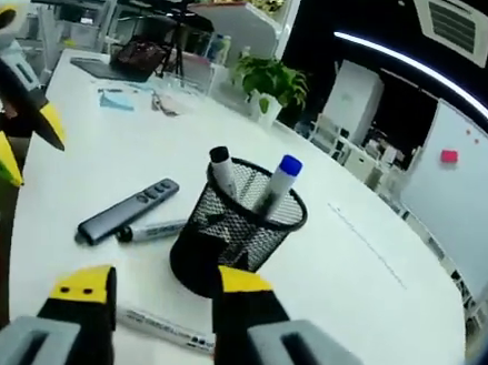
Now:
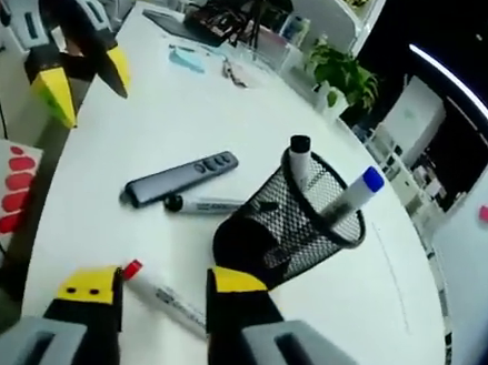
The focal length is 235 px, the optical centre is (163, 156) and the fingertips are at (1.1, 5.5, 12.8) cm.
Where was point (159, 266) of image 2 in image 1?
[124, 292]
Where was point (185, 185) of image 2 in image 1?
[131, 217]
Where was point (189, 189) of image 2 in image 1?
[136, 219]
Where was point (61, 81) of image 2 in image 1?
[3, 143]
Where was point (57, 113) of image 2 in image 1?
[4, 174]
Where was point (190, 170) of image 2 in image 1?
[134, 202]
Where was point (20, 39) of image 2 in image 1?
out of view
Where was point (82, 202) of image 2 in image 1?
[42, 249]
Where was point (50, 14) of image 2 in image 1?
out of view
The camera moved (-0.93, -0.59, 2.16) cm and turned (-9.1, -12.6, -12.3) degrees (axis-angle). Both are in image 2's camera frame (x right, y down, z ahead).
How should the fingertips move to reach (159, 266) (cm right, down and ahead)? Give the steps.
In image 1: (124, 292)
Lens distortion: too large to triangulate
Estimated depth ≈ 15.8 cm
Right of the camera ≈ -0.3 cm
Down from the camera ≈ 8.1 cm
Offset = (right, down, depth) - fingertips = (-0.3, 8.1, 15.8) - (1.1, 5.5, 12.8) = (-1.4, 2.6, 3.0) cm
If I closed now, would that point be between the fingertips? no
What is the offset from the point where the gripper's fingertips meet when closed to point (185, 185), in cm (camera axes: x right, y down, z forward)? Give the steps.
In image 1: (131, 217)
Lens distortion: too large to triangulate
Estimated depth ≈ 21.4 cm
Right of the camera = (x - centre x) * depth / focal length = (185 - 163) * 21.4 / 235 = 2.0 cm
Down from the camera = (y - centre y) * depth / focal length = (185 - 156) * 21.4 / 235 = 2.6 cm
Offset = (right, down, depth) - fingertips = (2.0, 2.6, 21.4) - (1.1, 5.5, 12.8) = (0.9, -2.9, 8.6) cm
If I closed now, would that point be between the fingertips? no
